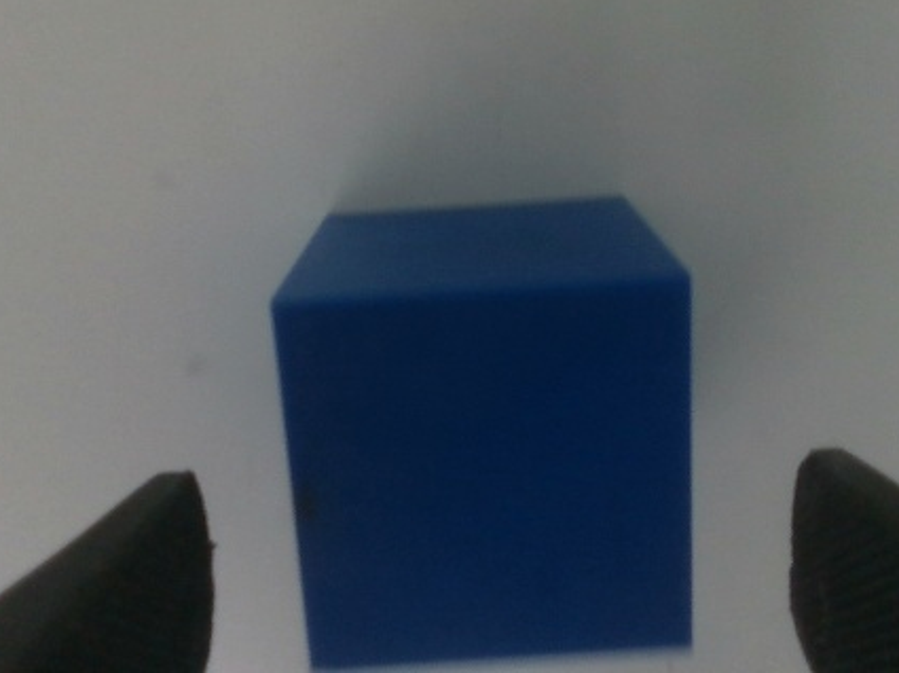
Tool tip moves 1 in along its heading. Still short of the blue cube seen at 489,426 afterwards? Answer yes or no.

no

